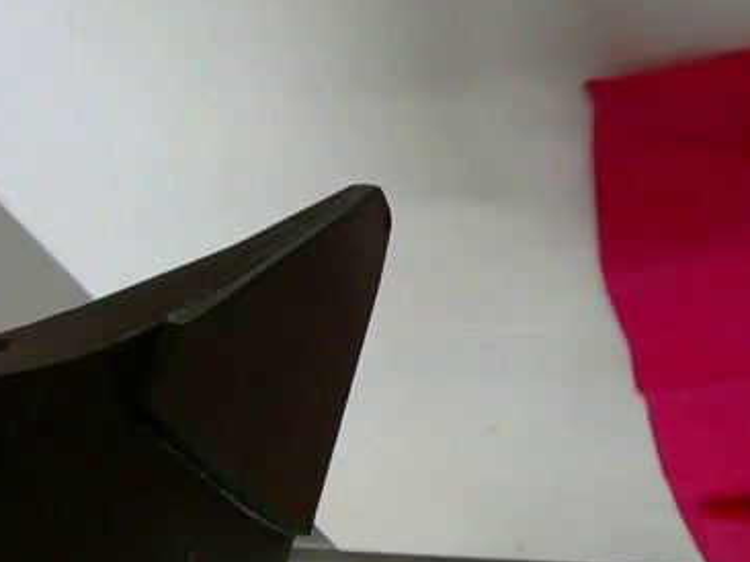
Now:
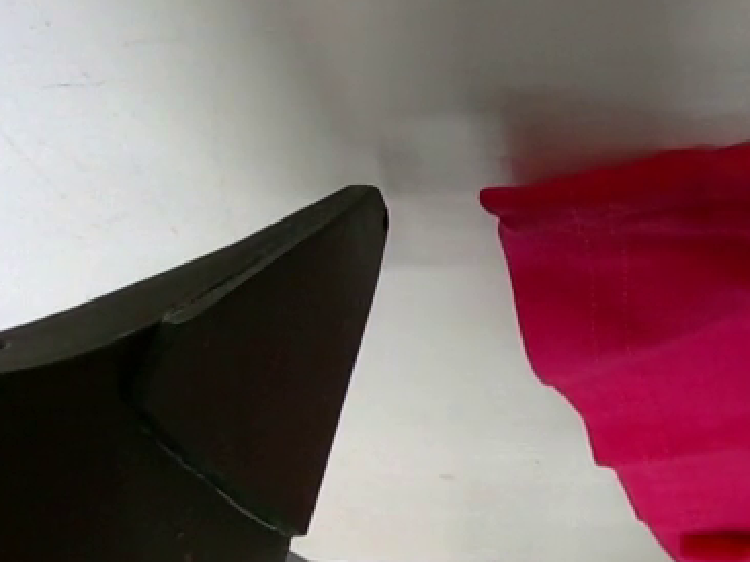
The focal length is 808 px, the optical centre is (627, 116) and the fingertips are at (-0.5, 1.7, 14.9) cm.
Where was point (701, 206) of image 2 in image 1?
out of view
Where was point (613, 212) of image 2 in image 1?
[685, 111]
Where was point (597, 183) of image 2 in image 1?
[676, 76]
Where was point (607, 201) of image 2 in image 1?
[680, 99]
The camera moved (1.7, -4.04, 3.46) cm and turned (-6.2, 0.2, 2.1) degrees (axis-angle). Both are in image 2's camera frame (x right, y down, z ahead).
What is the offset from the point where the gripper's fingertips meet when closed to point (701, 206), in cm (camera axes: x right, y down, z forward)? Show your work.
Same point in image 1: out of view, so can't triangulate
Depth ≈ 15.0 cm
Right of the camera = (x − centre x) × depth / focal length = (701 − 627) × 15.0 / 808 = 1.4 cm
Down from the camera = (y − centre y) × depth / focal length = (206 − 116) × 15.0 / 808 = 1.7 cm
From the fingertips = (right, down, depth) − fingertips = (1.4, 1.7, 15.0) − (-0.5, 1.7, 14.9) = (1.9, 0.0, 0.1) cm
Is that point where the fingertips would close? yes
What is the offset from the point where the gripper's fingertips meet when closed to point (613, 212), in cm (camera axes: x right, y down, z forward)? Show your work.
Same point in image 1: (685, 111)
Lens distortion: small
Corrected for the turn = (685, 111) rotated by (6.2, -0.2, -2.1) degrees = (681, 21)
Disparity in y = 21 − 212 = -191 px
Pixels from centre = 21 − 116 = -95 px
Depth = (focal length × move down − pixels from centre × move ahead) / disparity = (808 × (-4.04) − (-95) × 3.46) / (-191) = (-3264.32 − (-328.7)) / (-191) = -2935.62 / (-191) = 15.4 cm
Right of the camera = (x − centre x) × depth / focal length = (613 − 627) × 15.4 / 808 = -0.3 cm
Down from the camera = (y − centre y) × depth / focal length = (212 − 116) × 15.4 / 808 = 1.8 cm
From the fingertips = (right, down, depth) − fingertips = (-0.3, 1.8, 15.4) − (-0.5, 1.7, 14.9) = (0.2, 0.1, 0.5) cm
Is that point where the fingertips would close? yes
